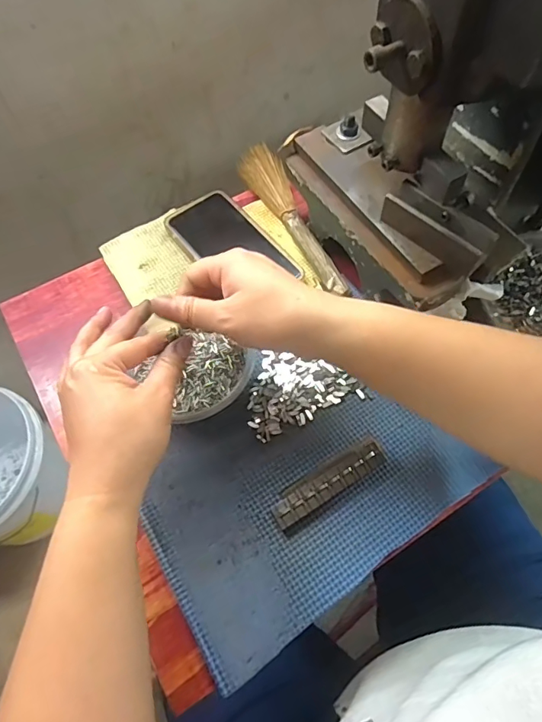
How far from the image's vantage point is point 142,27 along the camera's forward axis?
1.647ft

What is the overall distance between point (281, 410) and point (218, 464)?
69 millimetres

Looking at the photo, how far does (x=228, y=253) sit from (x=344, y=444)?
0.19 meters

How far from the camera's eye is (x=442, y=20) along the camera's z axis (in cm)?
27.1

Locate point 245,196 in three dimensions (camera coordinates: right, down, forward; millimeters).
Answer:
(-29, -191, 548)

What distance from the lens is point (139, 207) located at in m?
0.70

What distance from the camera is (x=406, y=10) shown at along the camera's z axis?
11.15 inches

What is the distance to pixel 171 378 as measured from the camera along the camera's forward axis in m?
0.32

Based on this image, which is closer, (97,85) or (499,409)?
(499,409)

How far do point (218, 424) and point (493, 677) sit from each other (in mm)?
251

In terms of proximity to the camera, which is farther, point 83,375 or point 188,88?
point 188,88

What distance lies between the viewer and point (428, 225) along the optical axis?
36.9cm

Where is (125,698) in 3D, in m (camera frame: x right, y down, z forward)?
(-0.075, 0.175, 0.252)

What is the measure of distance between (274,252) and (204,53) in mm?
268

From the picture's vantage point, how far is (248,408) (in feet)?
1.35

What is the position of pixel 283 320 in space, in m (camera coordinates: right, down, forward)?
(0.008, -0.026, 0.298)

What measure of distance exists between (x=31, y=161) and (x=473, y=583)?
69.4cm

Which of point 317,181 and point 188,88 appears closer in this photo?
point 317,181

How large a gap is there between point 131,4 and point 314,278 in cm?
33.8

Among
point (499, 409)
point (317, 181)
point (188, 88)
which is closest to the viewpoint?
point (499, 409)

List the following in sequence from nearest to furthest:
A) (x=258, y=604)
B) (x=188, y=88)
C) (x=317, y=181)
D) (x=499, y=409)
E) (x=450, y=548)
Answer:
(x=499, y=409)
(x=258, y=604)
(x=317, y=181)
(x=450, y=548)
(x=188, y=88)

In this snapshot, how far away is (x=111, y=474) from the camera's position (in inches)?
10.81

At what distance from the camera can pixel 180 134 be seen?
62.1 centimetres
